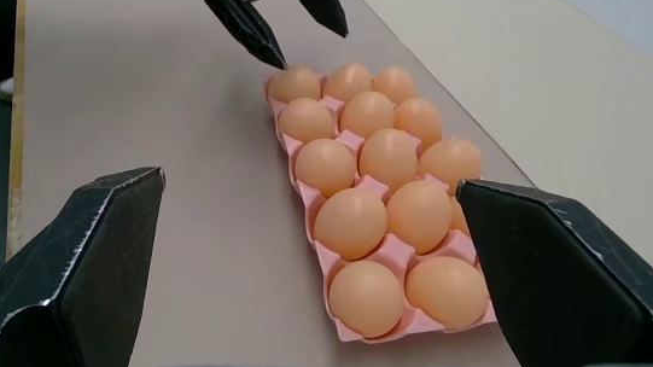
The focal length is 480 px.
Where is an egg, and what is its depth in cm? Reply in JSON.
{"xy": [366, 298], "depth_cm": 23.9}
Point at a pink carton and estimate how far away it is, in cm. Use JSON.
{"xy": [392, 252], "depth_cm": 27.2}
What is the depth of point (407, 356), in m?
0.26
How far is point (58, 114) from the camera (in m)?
0.35
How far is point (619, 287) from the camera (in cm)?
6.1
